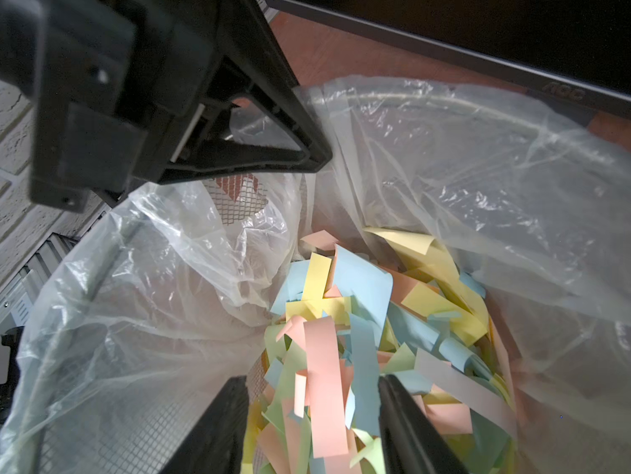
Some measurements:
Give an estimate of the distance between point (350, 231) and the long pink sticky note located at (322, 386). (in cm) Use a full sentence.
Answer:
The real-world distance between point (350, 231) and the long pink sticky note located at (322, 386) is approximately 9.1 cm.
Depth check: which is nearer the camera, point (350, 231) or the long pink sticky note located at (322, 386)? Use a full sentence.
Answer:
In this photo, of point (350, 231) and the long pink sticky note located at (322, 386), the one closer to the camera is the long pink sticky note located at (322, 386).
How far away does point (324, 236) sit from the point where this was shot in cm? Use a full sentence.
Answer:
The distance from the camera to point (324, 236) comes out to 20.6 cm.
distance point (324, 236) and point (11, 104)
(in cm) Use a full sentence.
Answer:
The distance of point (324, 236) from point (11, 104) is about 56.8 cm.
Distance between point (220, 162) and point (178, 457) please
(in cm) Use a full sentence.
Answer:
Point (220, 162) and point (178, 457) sit about 9.5 cm from each other.
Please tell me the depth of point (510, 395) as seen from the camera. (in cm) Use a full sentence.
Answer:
Point (510, 395) sits 17.1 cm from the camera.
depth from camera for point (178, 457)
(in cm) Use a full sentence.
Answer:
The range from the camera to point (178, 457) is 6.3 cm.
